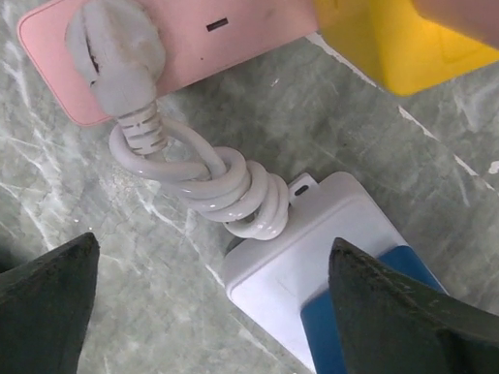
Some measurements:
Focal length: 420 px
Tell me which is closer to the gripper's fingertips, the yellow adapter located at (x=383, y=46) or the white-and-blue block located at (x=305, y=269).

white-and-blue block

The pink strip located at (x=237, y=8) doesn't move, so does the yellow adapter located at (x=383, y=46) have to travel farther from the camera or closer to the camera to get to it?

farther

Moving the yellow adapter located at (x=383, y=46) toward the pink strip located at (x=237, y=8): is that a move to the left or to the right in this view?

left

